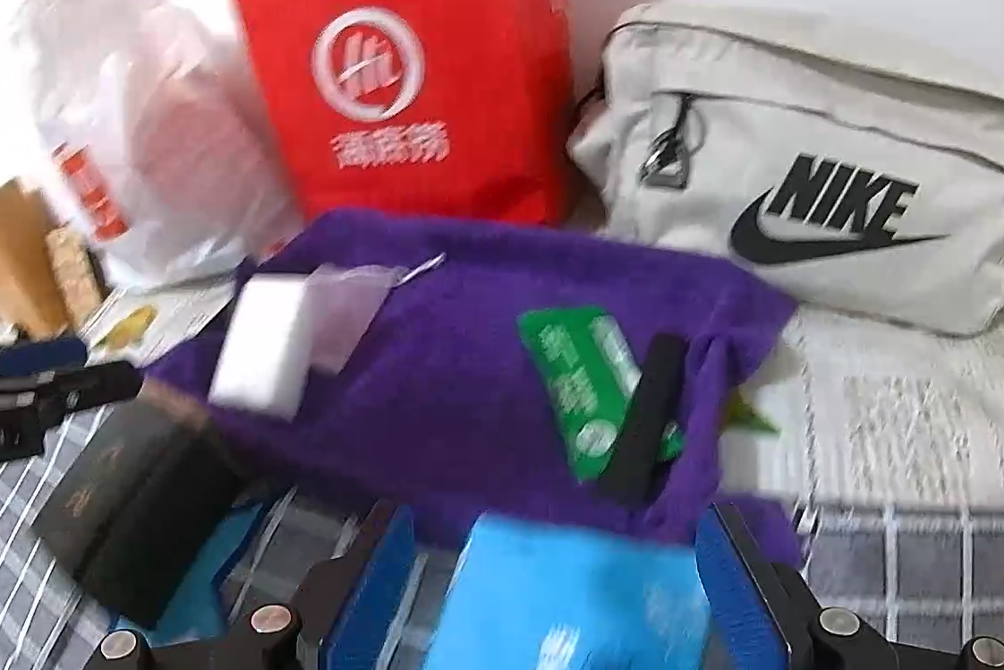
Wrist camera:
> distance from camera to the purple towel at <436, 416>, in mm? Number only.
296
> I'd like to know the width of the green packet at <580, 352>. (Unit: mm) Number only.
52
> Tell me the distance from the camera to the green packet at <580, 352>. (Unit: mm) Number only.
314
